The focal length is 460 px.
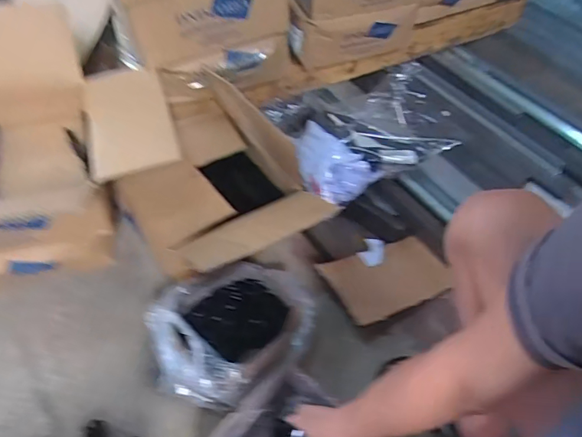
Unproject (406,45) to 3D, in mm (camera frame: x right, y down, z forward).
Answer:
(319, -476, 1239)

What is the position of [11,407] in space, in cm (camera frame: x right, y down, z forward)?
(-44.7, 30.2, 76.1)

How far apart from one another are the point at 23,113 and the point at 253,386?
645 millimetres

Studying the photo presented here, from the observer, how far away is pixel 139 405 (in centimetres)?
76.5

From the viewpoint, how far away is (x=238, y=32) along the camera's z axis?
913 mm

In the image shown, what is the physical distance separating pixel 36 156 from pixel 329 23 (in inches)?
26.00

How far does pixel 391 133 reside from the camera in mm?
996

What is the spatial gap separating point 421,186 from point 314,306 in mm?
380

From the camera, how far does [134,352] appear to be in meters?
0.827

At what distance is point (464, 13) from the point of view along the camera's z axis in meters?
1.308

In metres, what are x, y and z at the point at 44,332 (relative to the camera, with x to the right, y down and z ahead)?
(-0.442, 0.204, 0.847)

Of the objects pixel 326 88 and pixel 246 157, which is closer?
pixel 246 157

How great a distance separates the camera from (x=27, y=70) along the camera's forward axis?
81.7 centimetres

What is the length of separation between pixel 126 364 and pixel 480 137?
883 millimetres

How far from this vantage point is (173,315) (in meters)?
0.726

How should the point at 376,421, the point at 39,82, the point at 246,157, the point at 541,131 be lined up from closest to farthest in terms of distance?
the point at 376,421
the point at 39,82
the point at 246,157
the point at 541,131

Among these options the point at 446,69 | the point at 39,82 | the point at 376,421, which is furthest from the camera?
the point at 446,69

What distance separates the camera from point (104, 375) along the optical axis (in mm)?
797

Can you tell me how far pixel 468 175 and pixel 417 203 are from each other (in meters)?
0.136

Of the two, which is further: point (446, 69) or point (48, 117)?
point (446, 69)

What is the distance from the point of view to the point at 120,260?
3.057ft

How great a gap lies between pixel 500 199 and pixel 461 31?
104.4 centimetres

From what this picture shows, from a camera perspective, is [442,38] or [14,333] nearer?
[14,333]
